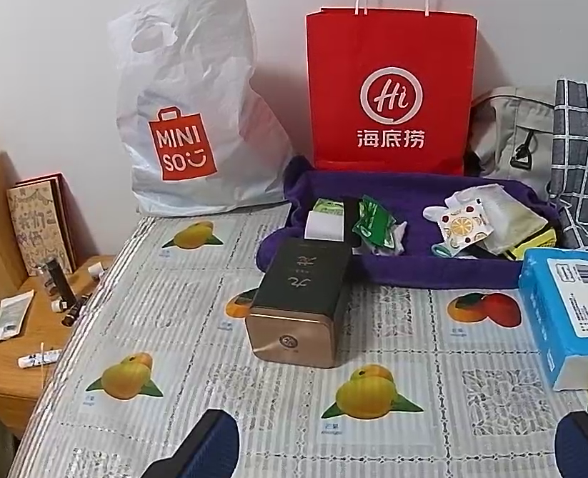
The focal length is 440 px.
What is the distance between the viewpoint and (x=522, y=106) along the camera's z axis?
0.57 m

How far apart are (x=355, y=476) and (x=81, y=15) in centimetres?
83.7

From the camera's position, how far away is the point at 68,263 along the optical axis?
89.0 centimetres

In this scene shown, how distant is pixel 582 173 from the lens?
51.9 centimetres

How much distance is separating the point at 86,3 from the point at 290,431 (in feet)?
2.54

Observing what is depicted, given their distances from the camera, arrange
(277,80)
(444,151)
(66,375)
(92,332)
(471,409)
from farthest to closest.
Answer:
(277,80) → (444,151) → (92,332) → (66,375) → (471,409)

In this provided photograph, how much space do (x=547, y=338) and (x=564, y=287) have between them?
58mm

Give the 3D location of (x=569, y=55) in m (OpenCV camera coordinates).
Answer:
(0.446, -0.337, 0.600)

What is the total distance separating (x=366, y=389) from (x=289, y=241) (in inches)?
7.00

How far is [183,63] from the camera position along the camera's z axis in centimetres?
50.7

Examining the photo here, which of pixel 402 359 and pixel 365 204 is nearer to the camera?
pixel 402 359

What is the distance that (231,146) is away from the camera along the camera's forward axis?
567 millimetres

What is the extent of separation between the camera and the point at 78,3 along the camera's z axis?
65.8 centimetres

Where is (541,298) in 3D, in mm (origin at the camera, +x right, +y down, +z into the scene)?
(243, 55, 383)

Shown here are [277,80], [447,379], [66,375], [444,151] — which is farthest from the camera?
[277,80]

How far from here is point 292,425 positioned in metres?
0.36

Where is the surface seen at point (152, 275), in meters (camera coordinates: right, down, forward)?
(-0.188, 0.043, 0.558)

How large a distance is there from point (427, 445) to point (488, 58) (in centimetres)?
60.8

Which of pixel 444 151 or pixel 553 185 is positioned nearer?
pixel 553 185

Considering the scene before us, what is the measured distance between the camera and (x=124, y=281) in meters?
0.56

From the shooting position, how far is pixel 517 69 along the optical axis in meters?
0.64

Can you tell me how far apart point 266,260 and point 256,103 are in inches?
8.55

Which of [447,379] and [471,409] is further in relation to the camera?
[447,379]
